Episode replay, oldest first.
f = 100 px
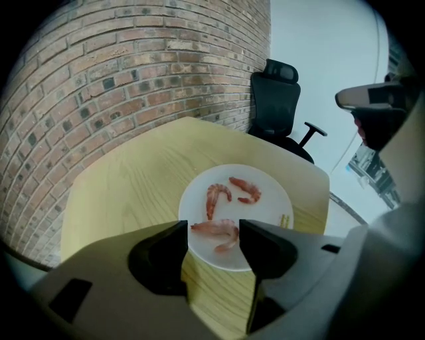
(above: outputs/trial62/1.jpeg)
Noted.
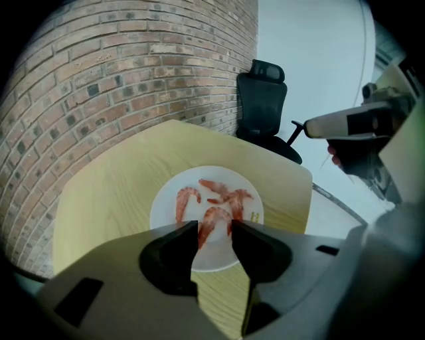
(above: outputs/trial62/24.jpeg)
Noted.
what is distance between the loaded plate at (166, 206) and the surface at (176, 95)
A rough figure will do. around 22 in
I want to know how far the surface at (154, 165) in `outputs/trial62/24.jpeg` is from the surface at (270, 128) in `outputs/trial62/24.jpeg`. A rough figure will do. around 42 in
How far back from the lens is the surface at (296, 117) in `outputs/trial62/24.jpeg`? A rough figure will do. around 32 in
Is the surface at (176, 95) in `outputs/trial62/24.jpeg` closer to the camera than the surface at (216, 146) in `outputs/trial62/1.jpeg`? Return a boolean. false
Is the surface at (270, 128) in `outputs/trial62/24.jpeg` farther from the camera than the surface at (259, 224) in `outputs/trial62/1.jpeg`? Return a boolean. true
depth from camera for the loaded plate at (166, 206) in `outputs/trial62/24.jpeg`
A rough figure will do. around 5 in
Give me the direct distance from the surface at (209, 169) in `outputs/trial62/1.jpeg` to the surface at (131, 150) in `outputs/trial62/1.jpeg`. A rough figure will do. around 11 in
